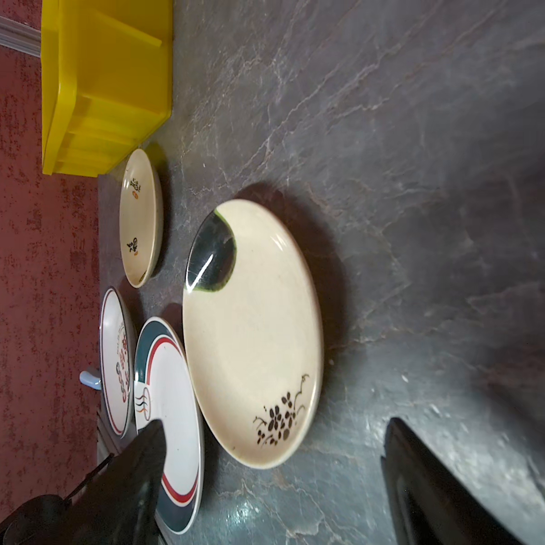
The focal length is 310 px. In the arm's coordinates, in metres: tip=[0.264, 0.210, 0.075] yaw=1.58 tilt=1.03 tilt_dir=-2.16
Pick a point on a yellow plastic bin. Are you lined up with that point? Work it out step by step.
Yellow plastic bin: at (107, 40)
Going straight down, the gripper lands at: (384, 393)
Error right in the picture ≈ -0.219 m
Error up in the picture ≈ 0.244 m
Picture right, in the arm's axes = (cos(yaw), sin(yaw)) = (cos(1.58), sin(1.58)) = (-0.009, 1.000)
Picture up, in the arm's axes = (-sin(yaw), cos(yaw)) = (-1.000, -0.009)
Move = error right · picture right + error up · picture up = -0.219 · (-0.009, 1.000) + 0.244 · (-1.000, -0.009) = (-0.242, -0.221) m
Target = tip + move = (0.264, 0.210) + (-0.242, -0.221) = (0.022, -0.011) m
Distance to move = √((-0.242)² + (-0.221)²) = 0.328 m
Lined up (within 0.02 m)? 0.328 ≥ 0.02, so no
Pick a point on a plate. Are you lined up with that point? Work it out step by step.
Plate: at (250, 301)
Going straight down, the gripper lands at: (384, 393)
Error right in the picture ≈ -0.098 m
Error up in the picture ≈ 0.032 m
Picture right, in the arm's axes = (cos(yaw), sin(yaw)) = (cos(1.58), sin(1.58)) = (-0.009, 1.000)
Picture up, in the arm's axes = (-sin(yaw), cos(yaw)) = (-1.000, -0.009)
Move = error right · picture right + error up · picture up = -0.098 · (-0.009, 1.000) + 0.032 · (-1.000, -0.009) = (-0.031, -0.098) m
Target = tip + move = (0.264, 0.210) + (-0.031, -0.098) = (0.233, 0.112) m
Distance to move = √((-0.031)² + (-0.098)²) = 0.103 m
Lined up (within 0.02 m)? 0.103 ≥ 0.02, so no
